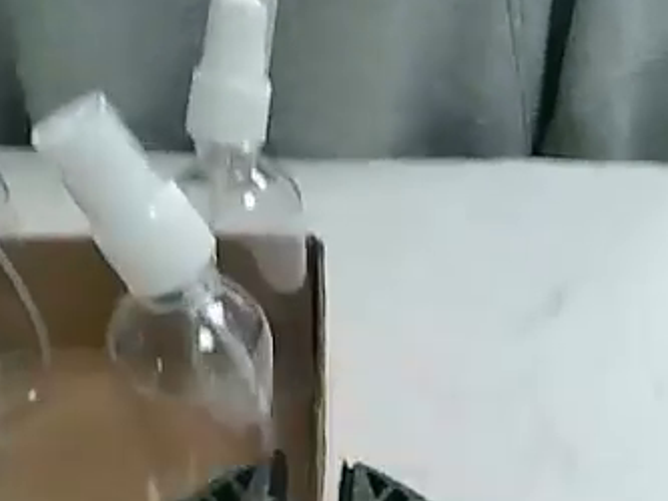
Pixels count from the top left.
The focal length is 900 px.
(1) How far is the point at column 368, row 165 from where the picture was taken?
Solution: From where the picture was taken, the point at column 368, row 165 is about 0.524 m away.
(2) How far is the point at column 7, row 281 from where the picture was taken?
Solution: From where the picture was taken, the point at column 7, row 281 is about 0.317 m away.
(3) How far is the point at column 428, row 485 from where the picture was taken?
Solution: From where the picture was taken, the point at column 428, row 485 is about 0.302 m away.
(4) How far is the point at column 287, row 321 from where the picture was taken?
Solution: From where the picture was taken, the point at column 287, row 321 is about 0.342 m away.
